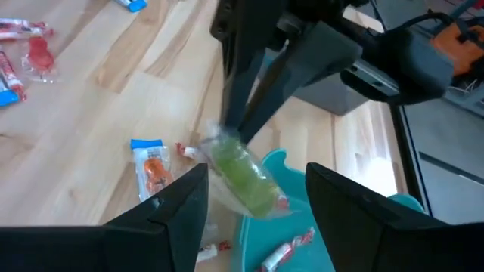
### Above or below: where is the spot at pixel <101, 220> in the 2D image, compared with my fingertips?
Below

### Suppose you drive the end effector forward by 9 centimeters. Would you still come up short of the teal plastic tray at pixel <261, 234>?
Yep

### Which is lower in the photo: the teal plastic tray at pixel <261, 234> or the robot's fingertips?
The teal plastic tray at pixel <261, 234>

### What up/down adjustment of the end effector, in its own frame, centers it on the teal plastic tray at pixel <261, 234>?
Down 14.3 centimeters

